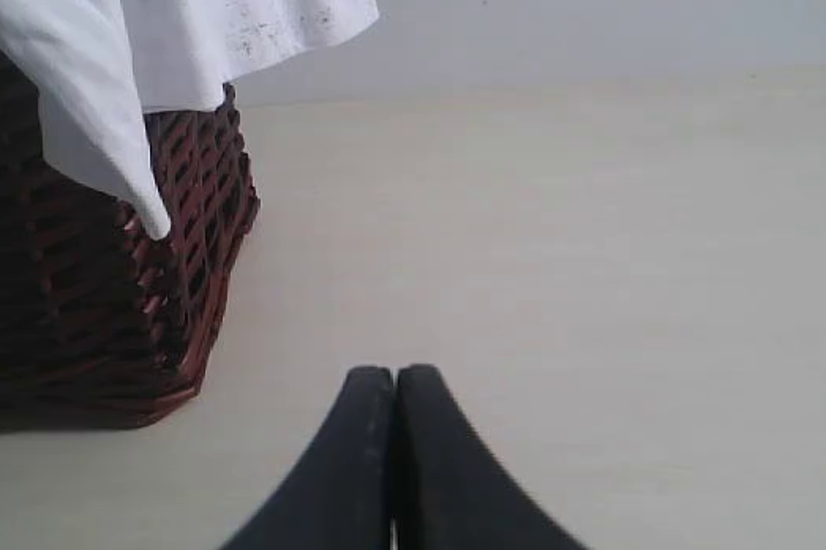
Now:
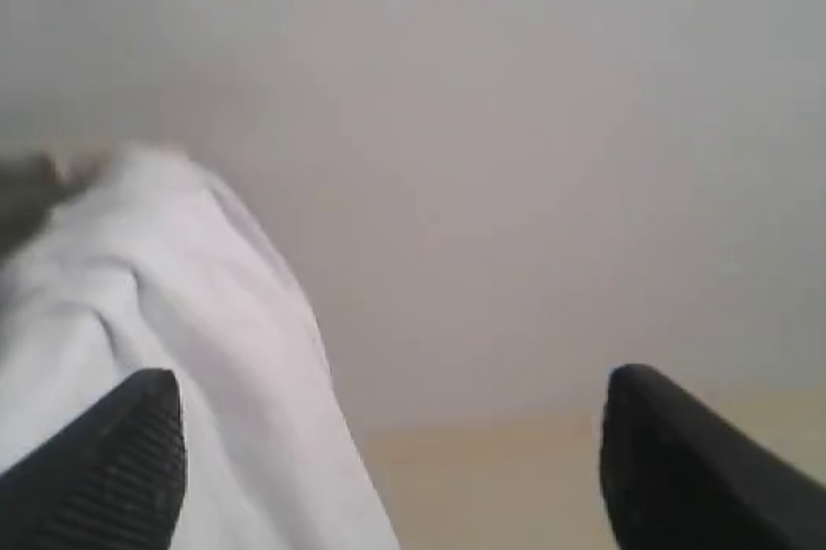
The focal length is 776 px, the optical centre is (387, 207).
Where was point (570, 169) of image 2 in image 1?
out of view
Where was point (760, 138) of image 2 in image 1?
out of view
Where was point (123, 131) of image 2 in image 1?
out of view
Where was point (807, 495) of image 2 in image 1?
on the gripper
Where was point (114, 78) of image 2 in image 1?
out of view
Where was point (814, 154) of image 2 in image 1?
out of view
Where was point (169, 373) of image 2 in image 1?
on the gripper
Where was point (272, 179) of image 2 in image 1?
out of view
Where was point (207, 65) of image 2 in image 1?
out of view
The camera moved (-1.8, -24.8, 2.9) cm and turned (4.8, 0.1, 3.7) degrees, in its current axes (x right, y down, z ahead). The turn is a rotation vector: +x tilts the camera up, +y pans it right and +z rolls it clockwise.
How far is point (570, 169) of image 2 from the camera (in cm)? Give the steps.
Match in image 1: out of view, so can't triangulate
Depth ≈ 53.3 cm
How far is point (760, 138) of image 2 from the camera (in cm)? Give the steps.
Match in image 1: out of view, so can't triangulate
Depth ≈ 53.4 cm
